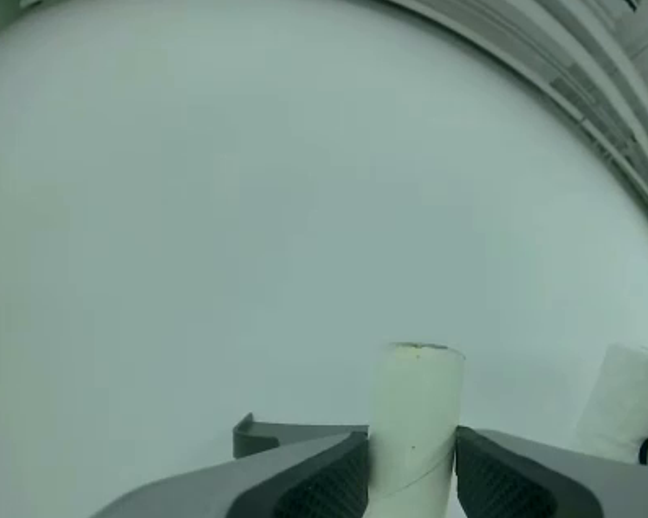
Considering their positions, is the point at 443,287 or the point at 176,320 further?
the point at 443,287

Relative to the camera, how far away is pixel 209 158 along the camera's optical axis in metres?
0.355

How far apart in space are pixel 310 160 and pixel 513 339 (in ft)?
1.431

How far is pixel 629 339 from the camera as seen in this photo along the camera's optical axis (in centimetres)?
37.0

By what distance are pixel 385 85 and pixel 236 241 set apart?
0.493 m

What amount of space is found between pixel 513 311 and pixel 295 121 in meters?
0.495

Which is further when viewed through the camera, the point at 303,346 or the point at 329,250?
the point at 329,250

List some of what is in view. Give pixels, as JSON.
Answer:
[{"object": "new roll", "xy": [637, 401]}]

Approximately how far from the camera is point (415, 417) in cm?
8.9

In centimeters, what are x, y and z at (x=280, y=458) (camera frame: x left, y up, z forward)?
(2.1, -7.2, 7.6)

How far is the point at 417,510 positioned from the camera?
7.3 cm

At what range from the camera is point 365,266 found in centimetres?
32.0

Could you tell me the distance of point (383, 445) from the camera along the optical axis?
0.090 metres

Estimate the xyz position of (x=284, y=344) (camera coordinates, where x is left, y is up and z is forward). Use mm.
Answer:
(47, -92, 267)

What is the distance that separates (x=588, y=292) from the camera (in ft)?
1.315

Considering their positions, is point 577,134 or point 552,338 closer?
point 552,338

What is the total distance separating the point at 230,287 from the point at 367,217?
0.200 m

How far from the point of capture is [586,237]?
0.498 meters
